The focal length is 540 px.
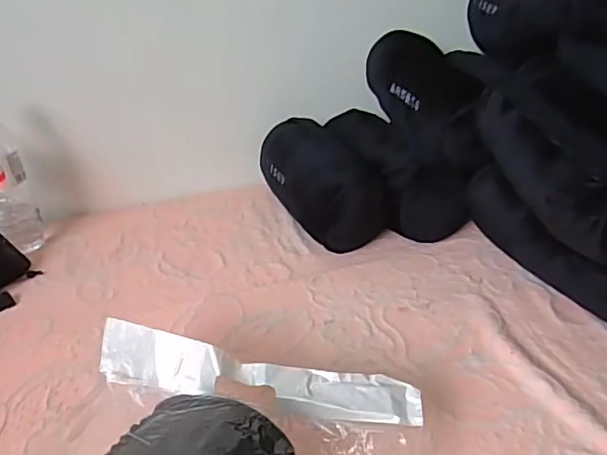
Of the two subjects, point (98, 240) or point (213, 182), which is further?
point (213, 182)

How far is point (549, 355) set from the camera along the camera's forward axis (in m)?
0.555

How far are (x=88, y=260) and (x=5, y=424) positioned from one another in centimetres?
30.5

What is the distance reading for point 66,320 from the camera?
64.5 centimetres

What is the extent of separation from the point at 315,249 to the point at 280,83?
1.506ft

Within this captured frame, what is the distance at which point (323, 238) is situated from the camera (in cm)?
73.1

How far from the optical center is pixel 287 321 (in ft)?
2.063

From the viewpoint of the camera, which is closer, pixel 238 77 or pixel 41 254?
pixel 41 254

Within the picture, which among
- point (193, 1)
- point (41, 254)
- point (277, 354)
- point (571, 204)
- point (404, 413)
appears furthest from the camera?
point (193, 1)

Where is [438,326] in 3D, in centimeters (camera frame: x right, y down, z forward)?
(15.2, 11.3, 60.4)

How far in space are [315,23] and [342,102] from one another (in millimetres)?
156

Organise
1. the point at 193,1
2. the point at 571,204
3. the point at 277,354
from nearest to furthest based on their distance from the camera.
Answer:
1. the point at 571,204
2. the point at 277,354
3. the point at 193,1

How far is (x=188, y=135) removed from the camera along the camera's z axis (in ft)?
3.620

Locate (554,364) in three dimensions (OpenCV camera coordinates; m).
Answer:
(0.253, 0.139, 0.541)

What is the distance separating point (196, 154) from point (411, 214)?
542mm

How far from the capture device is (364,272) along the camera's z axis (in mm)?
712

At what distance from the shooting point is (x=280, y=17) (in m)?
1.057

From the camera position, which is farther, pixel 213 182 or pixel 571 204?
pixel 213 182

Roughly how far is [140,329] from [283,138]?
47.0 cm

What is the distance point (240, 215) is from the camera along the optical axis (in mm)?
870

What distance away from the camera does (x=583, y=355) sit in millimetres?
553

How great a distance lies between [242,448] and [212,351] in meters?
0.122

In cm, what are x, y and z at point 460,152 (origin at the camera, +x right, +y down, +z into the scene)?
(20.6, -9.7, 71.9)
